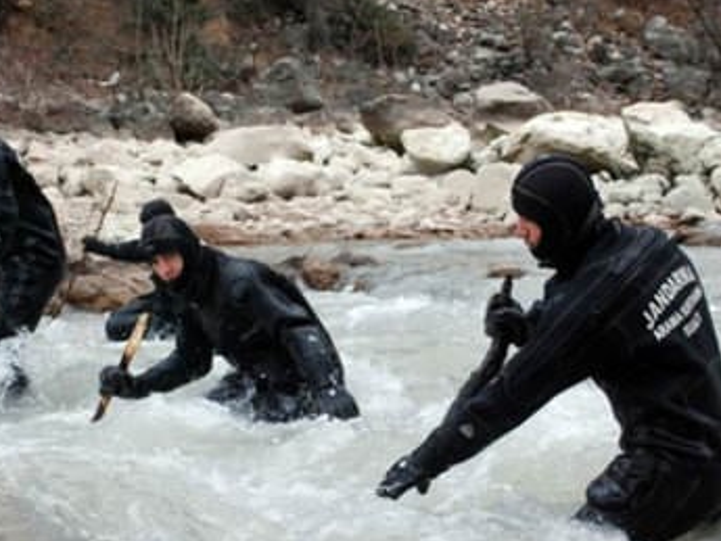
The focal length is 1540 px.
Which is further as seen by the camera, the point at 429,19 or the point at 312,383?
the point at 429,19

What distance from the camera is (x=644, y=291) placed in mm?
4118

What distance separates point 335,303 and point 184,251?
15.9 ft

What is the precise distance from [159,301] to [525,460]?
2519 millimetres

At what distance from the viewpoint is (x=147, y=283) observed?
10.9 m

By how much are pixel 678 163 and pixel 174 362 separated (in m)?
10.9

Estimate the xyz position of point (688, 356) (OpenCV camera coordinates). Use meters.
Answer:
(0.89, 0.23, 4.27)

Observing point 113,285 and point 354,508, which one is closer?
point 354,508

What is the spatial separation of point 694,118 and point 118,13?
29.9ft

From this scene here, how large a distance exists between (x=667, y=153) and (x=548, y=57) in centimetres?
1010

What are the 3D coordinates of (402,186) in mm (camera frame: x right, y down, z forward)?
(439, -882, 16265)

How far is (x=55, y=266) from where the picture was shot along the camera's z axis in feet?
23.9

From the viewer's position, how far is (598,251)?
13.7 feet

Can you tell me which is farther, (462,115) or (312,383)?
(462,115)

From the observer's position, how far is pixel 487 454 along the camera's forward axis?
19.2ft

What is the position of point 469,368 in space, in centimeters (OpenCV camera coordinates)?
(58, 52, 826)

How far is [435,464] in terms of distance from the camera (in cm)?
427

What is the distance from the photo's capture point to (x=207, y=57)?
2342 centimetres

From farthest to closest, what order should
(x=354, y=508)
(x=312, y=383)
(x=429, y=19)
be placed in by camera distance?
(x=429, y=19) > (x=312, y=383) > (x=354, y=508)

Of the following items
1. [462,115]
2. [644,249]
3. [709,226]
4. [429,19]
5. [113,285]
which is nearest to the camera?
[644,249]

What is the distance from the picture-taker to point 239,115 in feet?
69.4

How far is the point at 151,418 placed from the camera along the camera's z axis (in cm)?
660

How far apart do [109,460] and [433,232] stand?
368 inches
